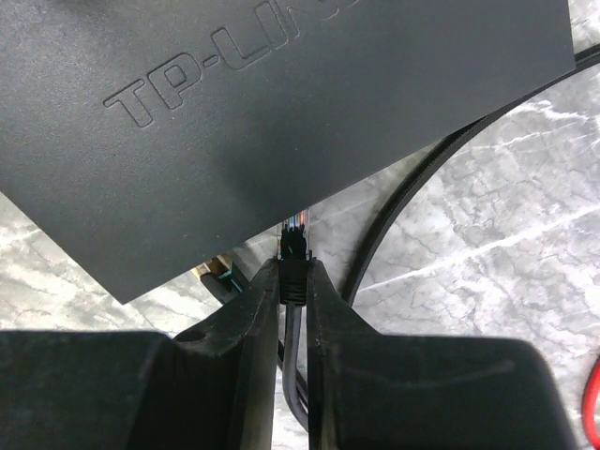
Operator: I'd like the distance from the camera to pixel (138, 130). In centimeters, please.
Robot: 9.8 centimeters
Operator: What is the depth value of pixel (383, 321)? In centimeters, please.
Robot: 17.7 centimeters
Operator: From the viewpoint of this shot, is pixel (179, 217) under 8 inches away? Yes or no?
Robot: yes
